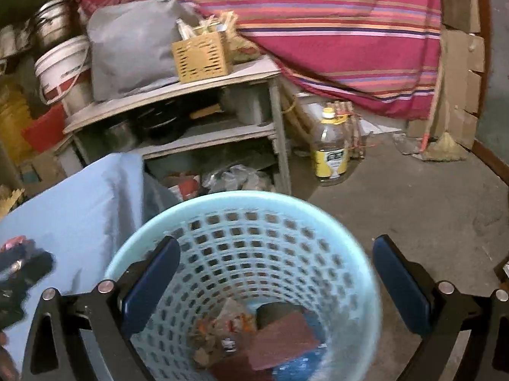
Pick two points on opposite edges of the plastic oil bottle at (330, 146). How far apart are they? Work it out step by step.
Real size ~ 15.9 cm
Edge pixels: (312, 146), (349, 146)
Size in the image = 349 - 312 = 37 px
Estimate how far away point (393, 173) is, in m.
1.049
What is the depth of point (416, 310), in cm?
6.1
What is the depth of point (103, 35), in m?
0.537
